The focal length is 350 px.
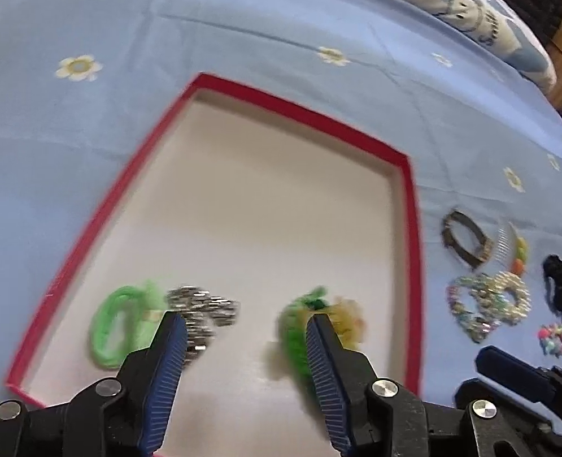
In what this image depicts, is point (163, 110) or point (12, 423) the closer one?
point (12, 423)

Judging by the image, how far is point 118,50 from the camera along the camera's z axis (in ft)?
0.98

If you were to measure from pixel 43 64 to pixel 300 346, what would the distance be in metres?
0.34

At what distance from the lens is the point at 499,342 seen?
266mm

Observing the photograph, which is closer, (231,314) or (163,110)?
(231,314)

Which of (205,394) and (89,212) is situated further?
(89,212)

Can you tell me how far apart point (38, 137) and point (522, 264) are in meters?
0.49

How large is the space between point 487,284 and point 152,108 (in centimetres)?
34.6

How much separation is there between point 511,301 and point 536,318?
52mm

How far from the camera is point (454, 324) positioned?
10.12 inches

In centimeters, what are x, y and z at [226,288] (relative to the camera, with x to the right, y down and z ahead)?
(-3.3, 3.6, 20.9)

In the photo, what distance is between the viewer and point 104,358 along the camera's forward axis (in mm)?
155

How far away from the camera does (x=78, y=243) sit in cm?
16.1

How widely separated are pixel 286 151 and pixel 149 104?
12.7cm

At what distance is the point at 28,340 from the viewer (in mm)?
127

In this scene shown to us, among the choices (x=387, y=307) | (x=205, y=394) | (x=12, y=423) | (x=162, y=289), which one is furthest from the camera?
(x=387, y=307)

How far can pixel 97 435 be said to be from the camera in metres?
0.06

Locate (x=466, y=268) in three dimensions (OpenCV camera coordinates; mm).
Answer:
(180, 37, 301)

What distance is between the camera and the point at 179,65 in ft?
1.03

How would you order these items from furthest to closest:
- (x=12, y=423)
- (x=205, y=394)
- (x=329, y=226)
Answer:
(x=329, y=226) → (x=205, y=394) → (x=12, y=423)

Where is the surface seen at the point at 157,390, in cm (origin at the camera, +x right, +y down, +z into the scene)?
(-3.1, 4.2, 7.8)

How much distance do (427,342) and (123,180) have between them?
0.796 feet

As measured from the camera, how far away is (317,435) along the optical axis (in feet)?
0.57
